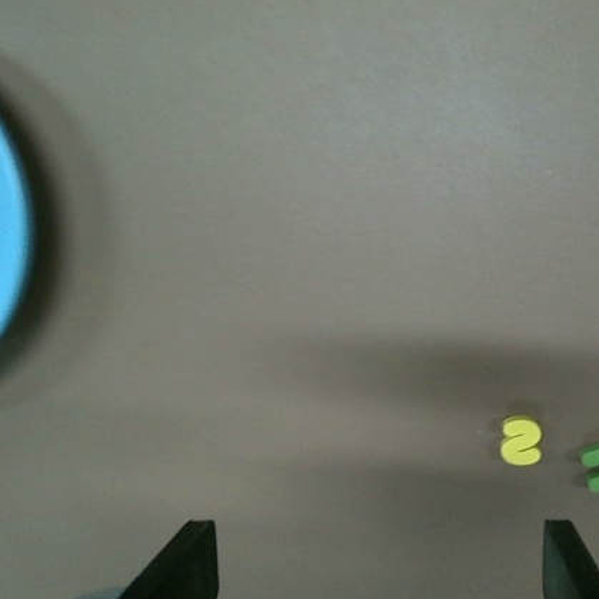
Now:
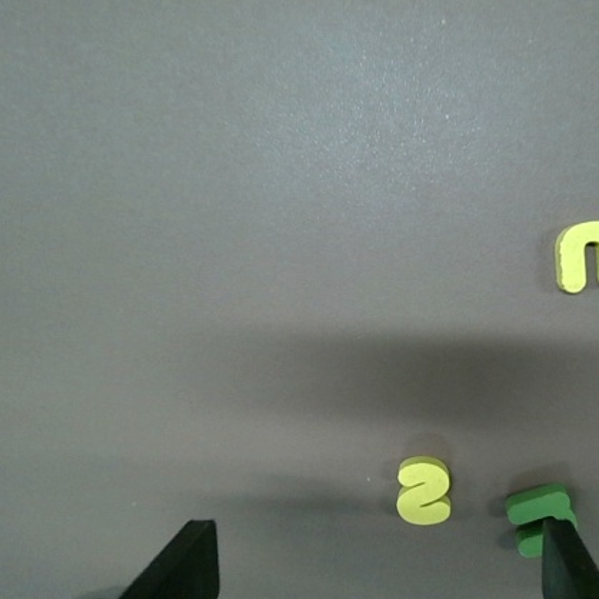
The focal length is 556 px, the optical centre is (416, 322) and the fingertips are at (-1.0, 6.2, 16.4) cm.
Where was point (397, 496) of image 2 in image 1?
[501, 444]
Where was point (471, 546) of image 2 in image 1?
[553, 483]
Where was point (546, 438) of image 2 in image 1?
out of view
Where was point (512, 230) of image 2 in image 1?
[591, 252]
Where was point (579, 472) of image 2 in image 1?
out of view
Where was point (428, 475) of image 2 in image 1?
[525, 428]
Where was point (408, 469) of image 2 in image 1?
[510, 424]
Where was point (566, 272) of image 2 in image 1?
out of view
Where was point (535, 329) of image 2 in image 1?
out of view
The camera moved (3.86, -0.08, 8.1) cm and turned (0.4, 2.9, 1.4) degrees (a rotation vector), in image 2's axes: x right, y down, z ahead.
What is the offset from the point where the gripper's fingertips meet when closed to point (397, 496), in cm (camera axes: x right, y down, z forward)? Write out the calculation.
Same point in image 1: (501, 444)
Lens distortion: small
Without the rotation = (501, 444) rotated by (-0.4, -2.9, -1.4) degrees = (475, 445)
Disparity in x = 475 - 397 = 78 px
Pixels from centre = 475 - 416 = 59 px
Depth = (focal length * move right - pixels from centre * move ahead) / disparity = (556 * 3.86 - 59 * 8.1) / 78 = (2146.16 - 477.9) / 78 = 1668.26 / 78 = 21.4 cm
Right of the camera = (x - centre x) * depth / focal length = (397 - 416) * 21.4 / 556 = -0.7 cm
Down from the camera = (y - centre y) * depth / focal length = (496 - 322) * 21.4 / 556 = 6.7 cm
Offset = (right, down, depth) - fingertips = (-0.7, 6.7, 21.4) - (-1.0, 6.2, 16.4) = (0.3, 0.5, 5.0) cm
Would the fingertips close on that exact spot? no
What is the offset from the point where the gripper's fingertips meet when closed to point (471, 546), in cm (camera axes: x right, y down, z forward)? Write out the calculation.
Same point in image 1: (553, 483)
Lens distortion: small
Without the rotation = (553, 483) rotated by (-0.4, -2.9, -1.4) degrees = (528, 482)
Disparity in y = 482 - 546 = -64 px
Pixels from centre = 482 - 322 = 160 px
Depth = (focal length * move down - pixels from centre * move ahead) / disparity = (556 * (-0.08) - 160 * 8.1) / (-64) = (-44.48 - 1296) / (-64) = -1340.48 / (-64) = 20.9 cm
Right of the camera = (x - centre x) * depth / focal length = (471 - 416) * 20.9 / 556 = 2.1 cm
Down from the camera = (y - centre y) * depth / focal length = (546 - 322) * 20.9 / 556 = 8.4 cm
Offset = (right, down, depth) - fingertips = (2.1, 8.4, 20.9) - (-1.0, 6.2, 16.4) = (3.1, 2.2, 4.5) cm
Would the fingertips close on that exact spot? no
